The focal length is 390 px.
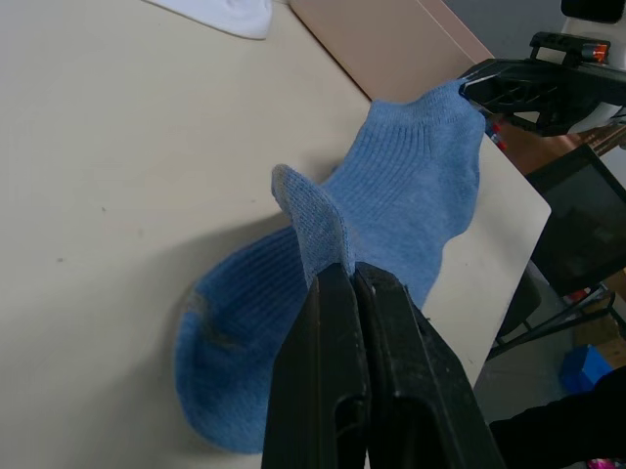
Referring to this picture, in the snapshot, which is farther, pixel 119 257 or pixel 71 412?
pixel 119 257

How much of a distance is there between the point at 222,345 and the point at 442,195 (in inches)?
5.67

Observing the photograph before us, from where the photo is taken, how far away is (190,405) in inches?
5.19

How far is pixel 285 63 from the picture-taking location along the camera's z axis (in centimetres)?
34.7

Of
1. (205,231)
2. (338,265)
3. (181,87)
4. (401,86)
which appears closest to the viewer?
(338,265)

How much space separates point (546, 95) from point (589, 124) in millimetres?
44

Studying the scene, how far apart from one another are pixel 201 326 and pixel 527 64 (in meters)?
0.242

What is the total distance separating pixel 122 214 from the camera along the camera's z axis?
0.561ft

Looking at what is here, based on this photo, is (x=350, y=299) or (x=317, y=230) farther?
(x=317, y=230)

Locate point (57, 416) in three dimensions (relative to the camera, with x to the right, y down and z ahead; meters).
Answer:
(-0.080, 0.058, 0.120)

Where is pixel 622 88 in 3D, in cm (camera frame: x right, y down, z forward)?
(18.9, -8.8, 23.1)

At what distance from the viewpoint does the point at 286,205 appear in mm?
122

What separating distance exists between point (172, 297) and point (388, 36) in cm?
32.1

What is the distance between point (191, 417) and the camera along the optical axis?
13.1 centimetres

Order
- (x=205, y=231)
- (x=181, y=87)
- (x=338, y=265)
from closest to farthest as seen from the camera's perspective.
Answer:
(x=338, y=265), (x=205, y=231), (x=181, y=87)

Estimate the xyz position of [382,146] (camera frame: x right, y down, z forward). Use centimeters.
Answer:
(3.9, -4.8, 21.0)

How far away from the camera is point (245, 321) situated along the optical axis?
0.152 meters

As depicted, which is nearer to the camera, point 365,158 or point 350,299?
point 350,299

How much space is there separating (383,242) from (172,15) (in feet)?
0.778

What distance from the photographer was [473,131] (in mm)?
221

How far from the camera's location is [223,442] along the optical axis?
0.132 meters

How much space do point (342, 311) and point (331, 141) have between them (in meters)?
0.259

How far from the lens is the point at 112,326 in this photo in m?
0.143
